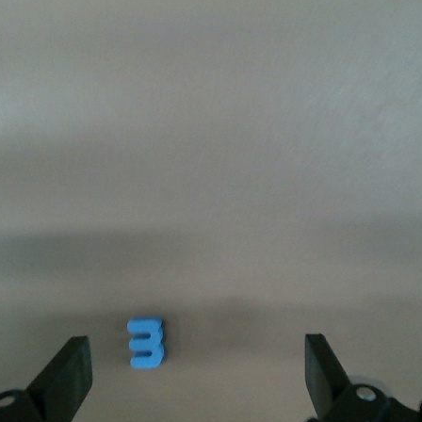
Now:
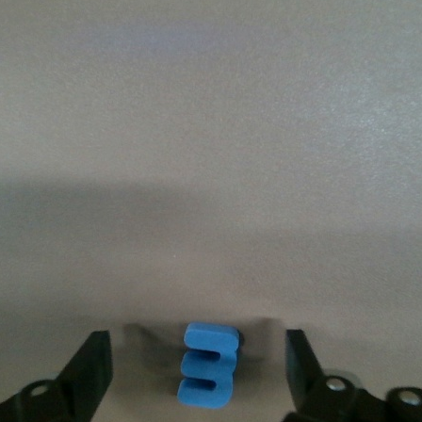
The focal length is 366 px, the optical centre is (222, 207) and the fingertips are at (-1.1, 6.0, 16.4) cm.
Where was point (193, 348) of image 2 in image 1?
[134, 332]
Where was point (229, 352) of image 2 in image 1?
[156, 332]
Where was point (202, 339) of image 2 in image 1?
[138, 326]
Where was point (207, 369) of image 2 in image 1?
[145, 344]
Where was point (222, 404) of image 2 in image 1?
[157, 364]
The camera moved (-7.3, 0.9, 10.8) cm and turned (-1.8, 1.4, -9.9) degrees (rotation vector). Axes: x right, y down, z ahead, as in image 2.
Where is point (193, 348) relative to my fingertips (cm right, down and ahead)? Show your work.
Match in image 1: (134, 332)
Lens distortion: small
Without the rotation = (134, 332) rotated by (1.8, -1.4, 9.9) degrees = (106, 303)
Parallax in x = 106 - 193 = -87 px
Pixels from centre = 106 - 222 = -116 px
Depth = (focal length * move right - pixels from centre * move ahead) / parallax = (366 * (-7.3) - (-116) * 10.8) / (-87) = (-2671.8 - (-1252.8)) / (-87) = -1419 / (-87) = 16.3 cm
Right of the camera = (x - centre x) * depth / focal length = (193 - 222) * 16.3 / 366 = -1.3 cm
Down from the camera = (y - centre y) * depth / focal length = (348 - 207) * 16.3 / 366 = 6.3 cm
Offset = (right, down, depth) - fingertips = (-1.3, 6.3, 16.3) - (-1.1, 6.0, 16.4) = (-0.2, 0.3, -0.1) cm
Would the fingertips close on that exact spot? yes
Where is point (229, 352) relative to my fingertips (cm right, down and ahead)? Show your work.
Match in image 1: (156, 332)
Lens distortion: small
Without the rotation = (156, 332) rotated by (1.8, -1.4, 9.9) degrees = (128, 306)
Parallax in x = 128 - 229 = -101 px
Pixels from centre = 128 - 222 = -94 px
Depth = (focal length * move right - pixels from centre * move ahead) / parallax = (366 * (-7.3) - (-94) * 10.8) / (-101) = (-2671.8 - (-1015.2)) / (-101) = -1656.6 / (-101) = 16.4 cm
Right of the camera = (x - centre x) * depth / focal length = (229 - 222) * 16.4 / 366 = 0.3 cm
Down from the camera = (y - centre y) * depth / focal length = (352 - 207) * 16.4 / 366 = 6.5 cm
Offset = (right, down, depth) - fingertips = (0.3, 6.5, 16.4) - (-1.1, 6.0, 16.4) = (1.4, 0.5, 0.0) cm
Would the fingertips close on that exact spot? yes
